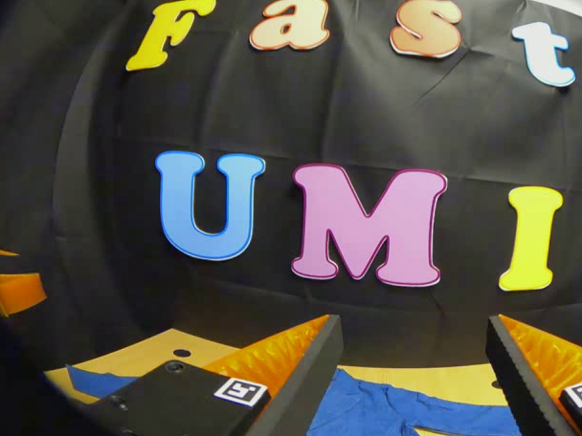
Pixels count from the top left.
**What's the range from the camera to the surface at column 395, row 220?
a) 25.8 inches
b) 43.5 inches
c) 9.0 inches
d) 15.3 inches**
a

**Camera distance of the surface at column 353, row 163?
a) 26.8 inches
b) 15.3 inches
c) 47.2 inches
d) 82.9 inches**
a

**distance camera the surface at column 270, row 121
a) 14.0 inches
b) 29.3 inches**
b

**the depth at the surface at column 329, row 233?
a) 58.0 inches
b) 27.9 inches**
b

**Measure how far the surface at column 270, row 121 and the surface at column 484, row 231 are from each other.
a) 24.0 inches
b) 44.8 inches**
a

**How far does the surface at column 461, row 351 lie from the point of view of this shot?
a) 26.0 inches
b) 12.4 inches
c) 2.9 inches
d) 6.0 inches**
a

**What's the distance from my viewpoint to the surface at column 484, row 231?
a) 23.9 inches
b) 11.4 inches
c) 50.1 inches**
a

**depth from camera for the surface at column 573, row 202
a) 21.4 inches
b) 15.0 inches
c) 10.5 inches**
a

